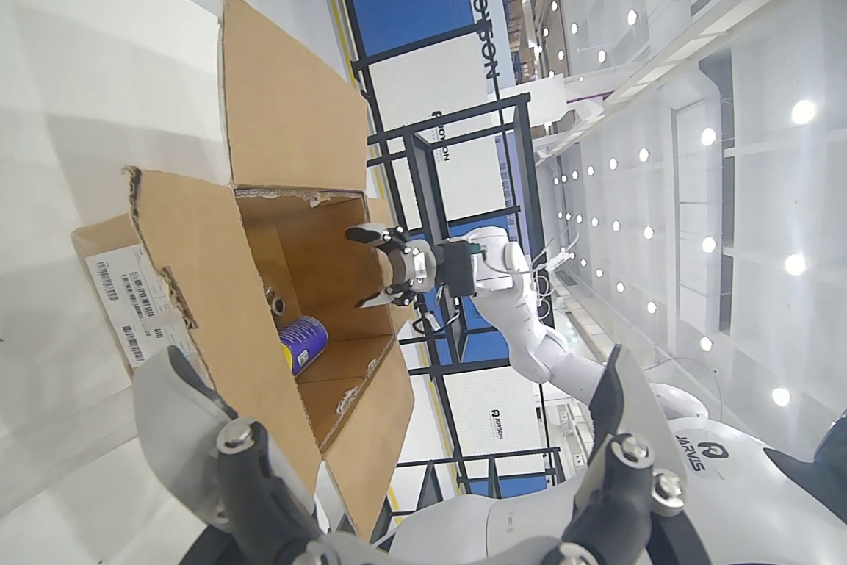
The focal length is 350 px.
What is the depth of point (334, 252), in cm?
54.2
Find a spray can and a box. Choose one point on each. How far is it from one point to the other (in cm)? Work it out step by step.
Spray can: pixel (303, 340), depth ≈ 46.4 cm
Box: pixel (280, 114), depth ≈ 27.4 cm
Difference across the image ≈ 19.2 cm
Depth difference = 46.4 − 27.4 = 19.0 cm
Total distance = √(difference across the image² + depth difference²) = √(19.2² + 19.0²) = 27.0 cm
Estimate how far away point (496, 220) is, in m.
3.193
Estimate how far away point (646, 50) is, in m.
4.086
